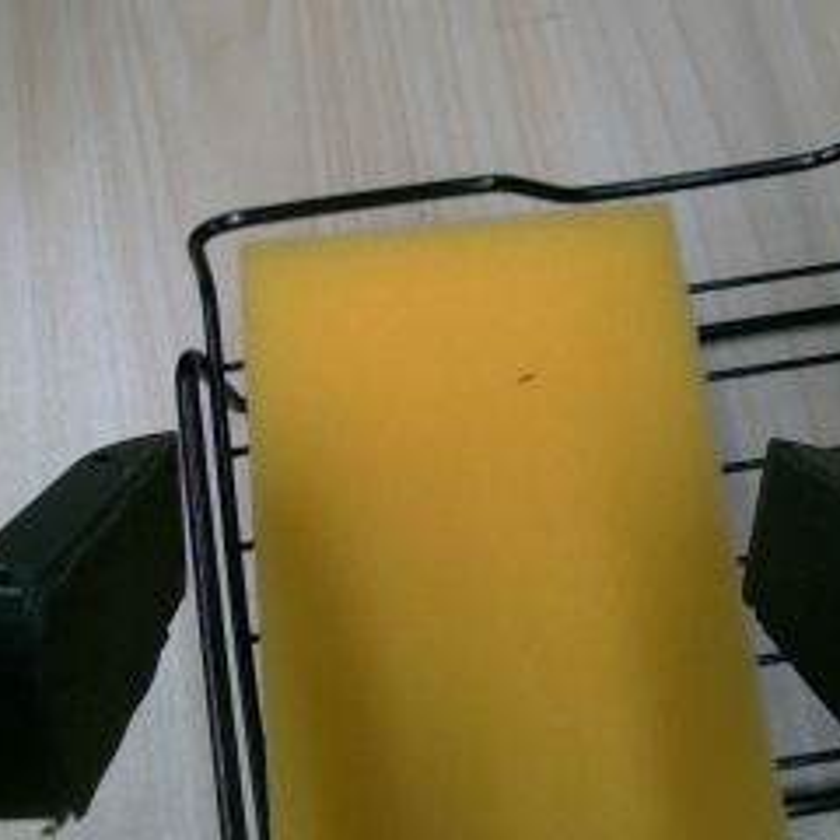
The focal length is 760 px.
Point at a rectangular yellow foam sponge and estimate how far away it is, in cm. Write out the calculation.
Pixel: (512, 684)
Edge pixels: (256, 547), (721, 521)
Apparent span = √((721 - 256)² + (547 - 521)²) = 466 px
Physical span ≈ 6.5 cm
Distance from the camera = focal length · physical span / apparent span = 760 · 6.5 / 466 = 10.6 cm
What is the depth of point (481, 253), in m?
0.122
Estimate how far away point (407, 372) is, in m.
0.118
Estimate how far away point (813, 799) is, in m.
0.161
